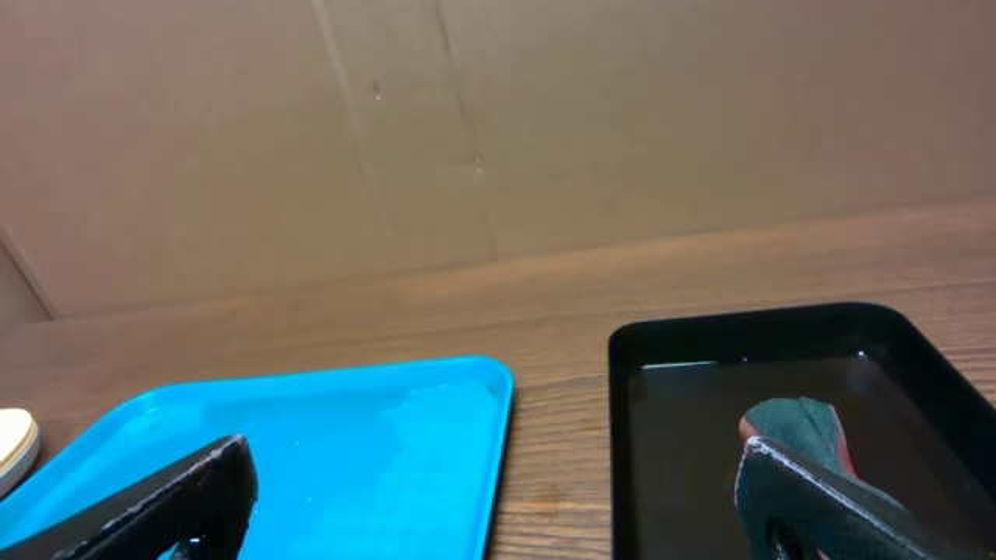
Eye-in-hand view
Centering the tool tip on the black tray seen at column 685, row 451 calls for a sideways translation of 11.8 centimeters to the right.
The lateral shift required before the jaws line up with the sponge is 16.5 centimeters to the right.
To be level with the sponge, the gripper must still advance 14.5 centimeters.
Depth-wise, along the approach, the black tray lies in front of the fingers by 16.7 centimeters.
